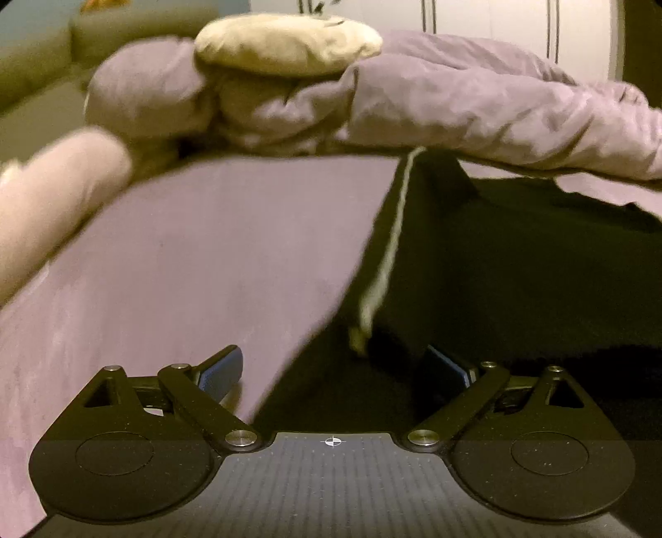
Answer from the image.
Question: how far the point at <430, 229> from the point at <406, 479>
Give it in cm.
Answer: Roughly 20.3 cm in a straight line.

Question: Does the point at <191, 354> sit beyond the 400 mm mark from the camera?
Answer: no

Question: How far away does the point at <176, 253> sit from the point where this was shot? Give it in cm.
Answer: 27.2 cm.

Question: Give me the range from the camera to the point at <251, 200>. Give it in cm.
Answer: About 34.0 cm from the camera.

